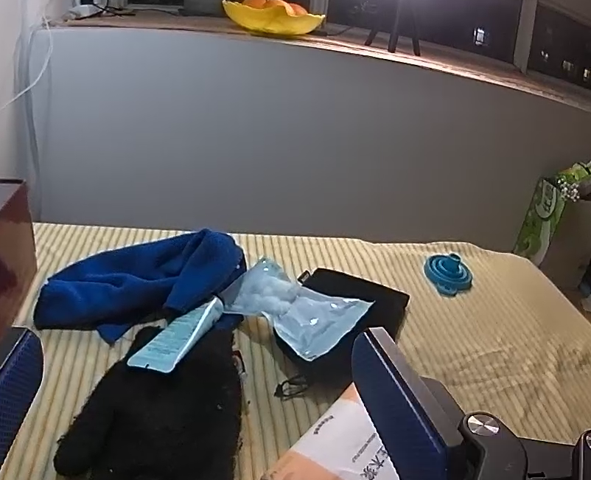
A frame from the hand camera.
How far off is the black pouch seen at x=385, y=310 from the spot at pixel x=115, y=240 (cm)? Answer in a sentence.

The actual distance between the spot at pixel x=115, y=240 and the black pouch seen at x=385, y=310 is close to 28.8 centimeters.

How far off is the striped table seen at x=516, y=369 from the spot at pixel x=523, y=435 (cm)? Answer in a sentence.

The actual distance between the spot at pixel x=523, y=435 and the striped table seen at x=516, y=369 is close to 8.0 centimeters.

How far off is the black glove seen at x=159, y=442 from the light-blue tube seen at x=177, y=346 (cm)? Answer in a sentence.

The actual distance between the light-blue tube seen at x=177, y=346 and the black glove seen at x=159, y=442 is close to 7.5 centimeters.

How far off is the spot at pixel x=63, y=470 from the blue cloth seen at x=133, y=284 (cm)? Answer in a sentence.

The actual distance between the blue cloth seen at x=133, y=284 and the spot at pixel x=63, y=470 is close to 17.0 centimeters.

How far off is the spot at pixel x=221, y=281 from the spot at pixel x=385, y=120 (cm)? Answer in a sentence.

The actual distance between the spot at pixel x=385, y=120 and the spot at pixel x=221, y=281 is close to 58.3 centimeters.

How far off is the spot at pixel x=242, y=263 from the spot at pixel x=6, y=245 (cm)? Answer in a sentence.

The actual distance between the spot at pixel x=6, y=245 and the spot at pixel x=242, y=263 is close to 20.7 centimeters.

